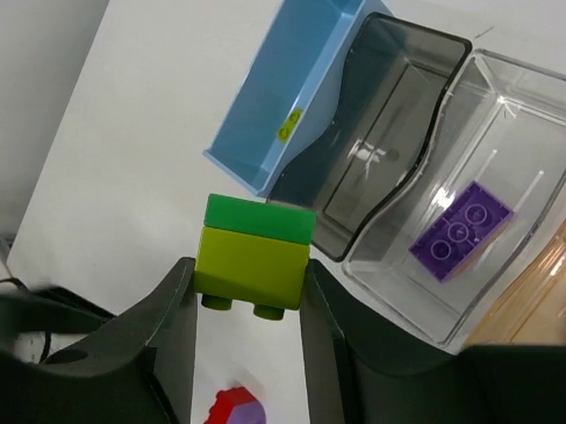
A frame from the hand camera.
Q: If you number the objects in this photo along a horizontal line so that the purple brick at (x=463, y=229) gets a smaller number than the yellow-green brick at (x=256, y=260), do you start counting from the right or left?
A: right
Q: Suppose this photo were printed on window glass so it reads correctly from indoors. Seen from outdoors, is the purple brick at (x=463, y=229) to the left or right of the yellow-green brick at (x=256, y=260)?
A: left
